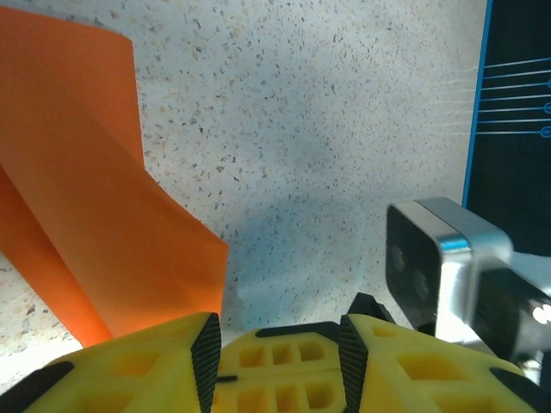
Q1. Relative to the gripper, how far over to the left or right is the paper near 87,172?
A1. left: 0.068 m

Q2. In the hand cam, gripper up or down to aim squarely at the paper near 87,172?
A2. up

Q3. Compute the distance along the gripper's forward axis from the finger tips to the paper near 87,172.
A3. 0.041 m

